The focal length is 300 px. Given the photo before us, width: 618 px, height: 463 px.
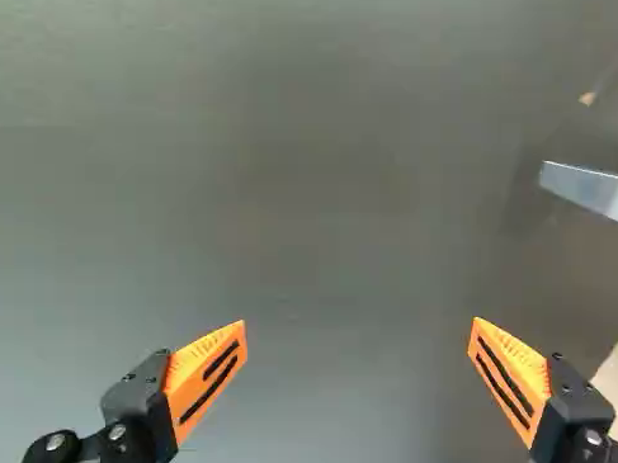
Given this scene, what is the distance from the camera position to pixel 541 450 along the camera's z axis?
3.87 inches

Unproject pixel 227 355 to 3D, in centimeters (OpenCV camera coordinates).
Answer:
(-4.0, 6.2, 15.2)

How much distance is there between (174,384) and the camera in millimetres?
124

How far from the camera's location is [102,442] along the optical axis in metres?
0.103

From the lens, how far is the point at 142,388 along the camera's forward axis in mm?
111

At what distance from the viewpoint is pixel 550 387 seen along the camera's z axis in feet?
0.328

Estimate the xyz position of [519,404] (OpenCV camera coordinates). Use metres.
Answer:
(0.090, 0.074, 0.113)

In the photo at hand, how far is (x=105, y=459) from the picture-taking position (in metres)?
0.098

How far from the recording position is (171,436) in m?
0.120

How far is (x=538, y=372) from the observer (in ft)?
0.370

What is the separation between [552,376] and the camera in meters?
0.101
